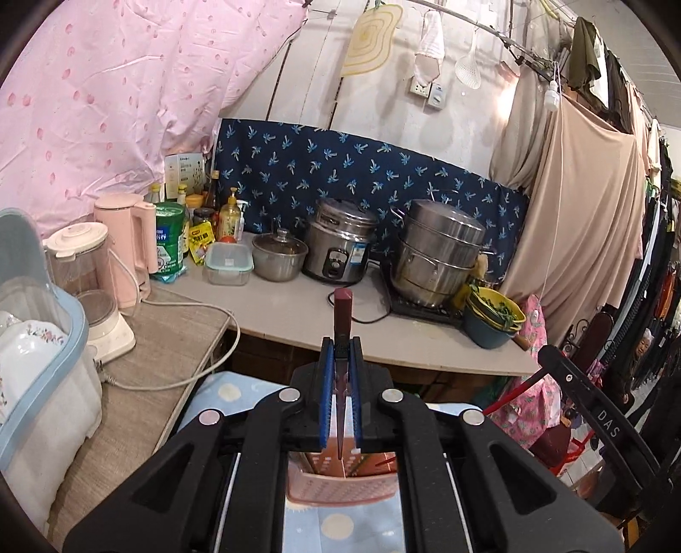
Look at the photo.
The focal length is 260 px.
**Question:** Which side of the frame, right or left, holds the pink kettle?
**Answer:** Left.

**Question:** Tapping the pink kettle on its left side as the camera sees it: will that move the pink kettle away from the rice cooker?
**Answer:** No.

**Question:** Towing the pink kettle and the stacked steel steamer away from the lens together, is the pink kettle the trailing one?
**Answer:** Yes.

**Question:** Suppose a person claims the pink kettle is closer to the lens than the stacked steel steamer. Is that person right or wrong?
**Answer:** Right.

